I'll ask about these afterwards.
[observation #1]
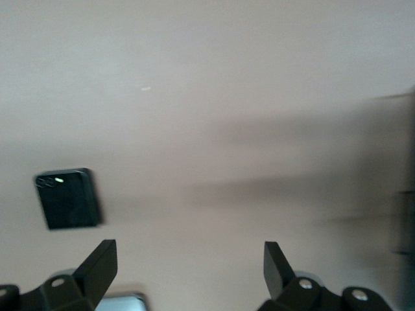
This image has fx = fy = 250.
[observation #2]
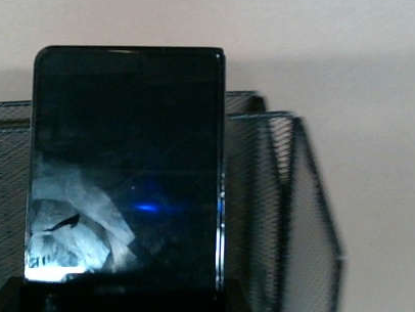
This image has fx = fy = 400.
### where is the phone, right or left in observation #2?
left

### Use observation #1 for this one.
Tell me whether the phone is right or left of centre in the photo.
left

